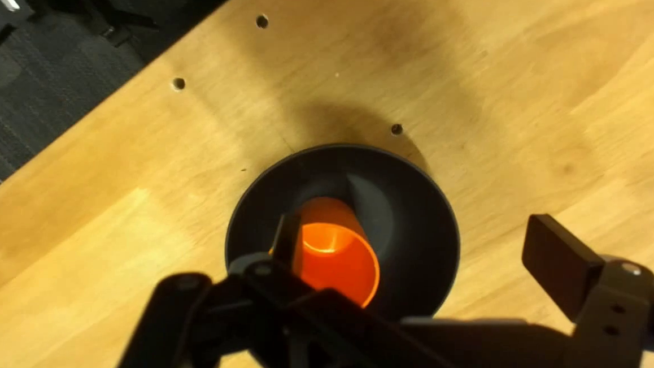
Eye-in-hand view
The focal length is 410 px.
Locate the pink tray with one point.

I don't see any pink tray in this image.

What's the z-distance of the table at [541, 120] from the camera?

0.339 metres.

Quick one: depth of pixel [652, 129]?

Looks like 0.340 metres.

